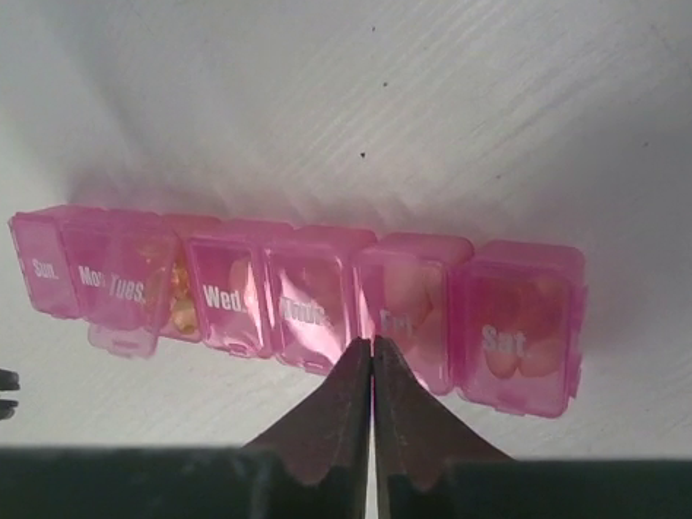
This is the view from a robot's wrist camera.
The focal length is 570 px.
depth to the spot at pixel 283,165 = 7.3 inches
proximity winner the spot at pixel 374,22 vs the spot at pixel 86,421 = The spot at pixel 374,22
deeper object, the spot at pixel 124,353 vs the spot at pixel 679,491 = The spot at pixel 124,353
viewer distance to the spot at pixel 456,41 = 5.9 inches
distance camera to the spot at pixel 291,240 = 6.4 inches
